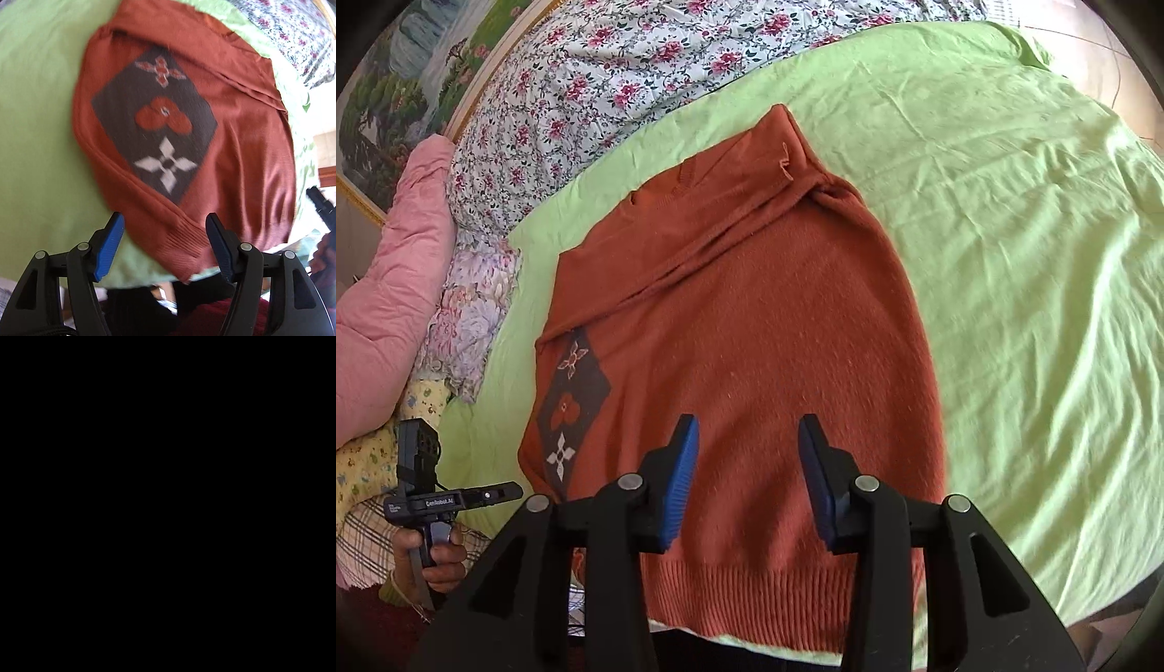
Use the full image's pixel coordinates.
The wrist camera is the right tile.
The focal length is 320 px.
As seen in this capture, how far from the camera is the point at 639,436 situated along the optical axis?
0.248 metres

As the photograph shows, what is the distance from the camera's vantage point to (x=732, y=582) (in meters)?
0.149

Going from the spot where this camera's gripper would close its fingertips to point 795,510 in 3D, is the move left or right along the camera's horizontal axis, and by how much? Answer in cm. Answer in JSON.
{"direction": "right", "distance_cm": 2.5}

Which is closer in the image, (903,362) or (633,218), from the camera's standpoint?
(903,362)

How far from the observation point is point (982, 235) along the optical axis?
0.166m

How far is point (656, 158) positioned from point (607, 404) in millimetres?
411

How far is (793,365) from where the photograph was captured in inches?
7.74

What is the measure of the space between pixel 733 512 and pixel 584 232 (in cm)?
56.3

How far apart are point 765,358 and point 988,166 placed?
24.7 centimetres

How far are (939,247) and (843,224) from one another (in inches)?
2.96

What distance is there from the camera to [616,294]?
33.9cm

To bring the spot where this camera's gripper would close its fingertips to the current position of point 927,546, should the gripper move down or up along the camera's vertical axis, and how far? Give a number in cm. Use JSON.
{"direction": "down", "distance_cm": 1.9}

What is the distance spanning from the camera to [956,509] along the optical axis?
63 mm

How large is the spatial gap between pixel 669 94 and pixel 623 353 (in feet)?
1.400

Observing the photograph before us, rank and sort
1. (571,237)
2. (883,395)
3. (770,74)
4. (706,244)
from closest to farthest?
(883,395), (706,244), (770,74), (571,237)

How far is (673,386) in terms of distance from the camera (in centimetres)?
24.8

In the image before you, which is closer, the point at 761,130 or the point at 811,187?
the point at 811,187

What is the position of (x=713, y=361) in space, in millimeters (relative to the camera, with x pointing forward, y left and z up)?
(235, 25, -13)

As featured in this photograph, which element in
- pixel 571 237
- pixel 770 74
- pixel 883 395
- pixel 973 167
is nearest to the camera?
pixel 883 395

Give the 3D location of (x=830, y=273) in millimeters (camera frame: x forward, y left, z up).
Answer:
(214, -57, 48)

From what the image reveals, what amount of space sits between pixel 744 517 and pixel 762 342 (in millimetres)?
114

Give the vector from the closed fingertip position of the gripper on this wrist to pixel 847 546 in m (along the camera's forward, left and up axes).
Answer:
(-0.064, -0.024, -0.014)

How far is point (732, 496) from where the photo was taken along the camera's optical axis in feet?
0.577

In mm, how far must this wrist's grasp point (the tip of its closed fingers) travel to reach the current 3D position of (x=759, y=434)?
59

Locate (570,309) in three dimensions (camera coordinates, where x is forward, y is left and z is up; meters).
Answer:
(0.388, 0.242, 0.045)

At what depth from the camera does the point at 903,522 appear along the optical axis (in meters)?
0.061

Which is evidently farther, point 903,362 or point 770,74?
point 770,74
